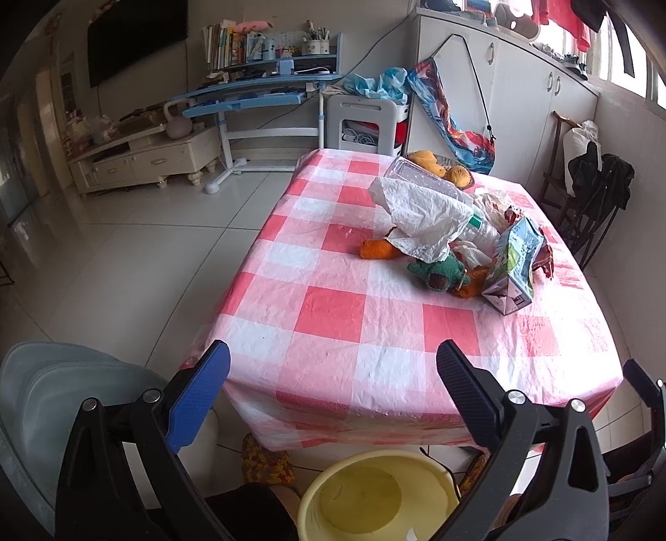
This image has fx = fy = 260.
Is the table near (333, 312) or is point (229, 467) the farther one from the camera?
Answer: Point (229, 467), I'd say.
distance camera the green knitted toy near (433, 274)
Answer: Roughly 23.8 centimetres from the viewpoint.
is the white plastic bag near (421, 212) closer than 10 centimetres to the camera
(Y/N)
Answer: N
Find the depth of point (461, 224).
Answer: Looks like 23.9 centimetres.
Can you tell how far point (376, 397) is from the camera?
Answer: Somewhere near 17.1 centimetres.
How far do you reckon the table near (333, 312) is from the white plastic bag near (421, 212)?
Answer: About 13.7 centimetres.
